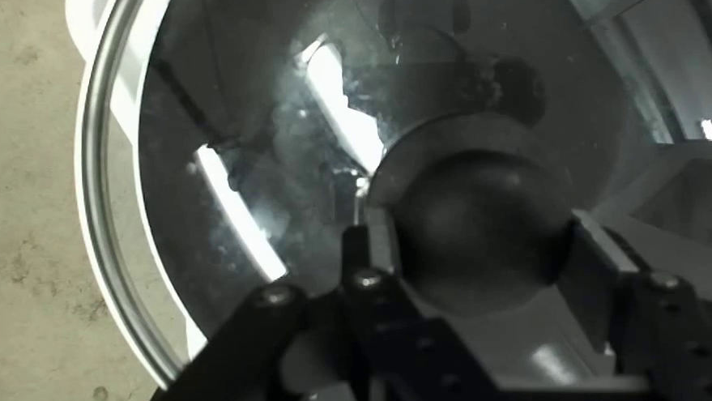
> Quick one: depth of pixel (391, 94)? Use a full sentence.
The estimated depth of pixel (391, 94) from the camera is 211 millimeters.
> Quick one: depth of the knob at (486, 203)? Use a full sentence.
The estimated depth of the knob at (486, 203) from the camera is 161 millimeters.
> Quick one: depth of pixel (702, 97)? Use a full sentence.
The estimated depth of pixel (702, 97) from the camera is 205 millimeters.
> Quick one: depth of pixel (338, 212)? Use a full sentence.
The estimated depth of pixel (338, 212) from the camera is 220 millimeters.
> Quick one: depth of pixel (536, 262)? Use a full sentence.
The estimated depth of pixel (536, 262) from the camera is 160 millimeters.
